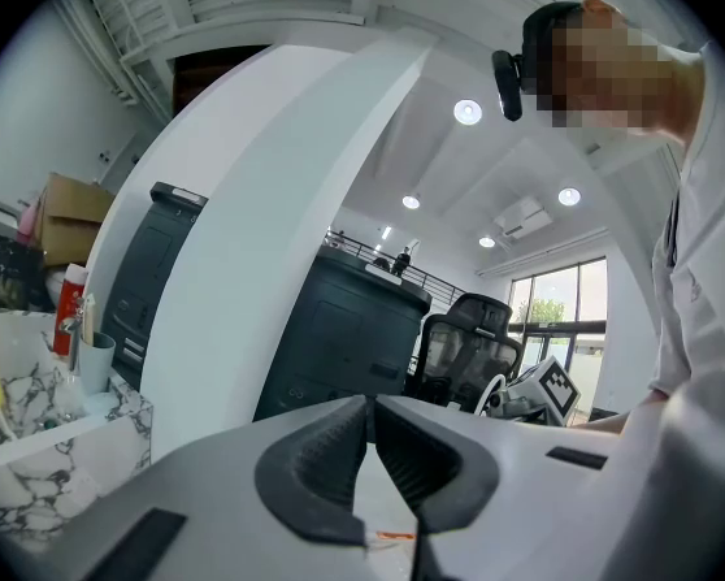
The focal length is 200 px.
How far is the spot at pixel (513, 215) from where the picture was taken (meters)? 4.330
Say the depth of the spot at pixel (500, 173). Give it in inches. 150.6
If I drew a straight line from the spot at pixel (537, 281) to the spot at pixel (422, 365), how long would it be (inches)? 256.2
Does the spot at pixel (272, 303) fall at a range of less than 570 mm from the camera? yes
